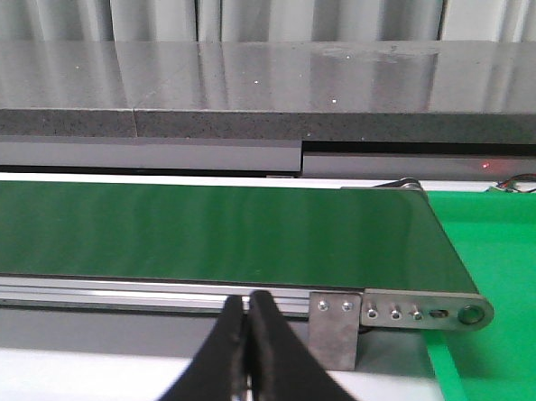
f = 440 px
1. Compute the lateral displacement of the metal bracket from the center of the fingertips.
[A] left: 6 centimeters
[B] right: 6 centimeters
B
2. How far away along the pointing direction is the metal bracket from the gripper fingertips?
[A] 5 centimeters
[B] 2 centimeters
[C] 16 centimeters
[D] 8 centimeters
C
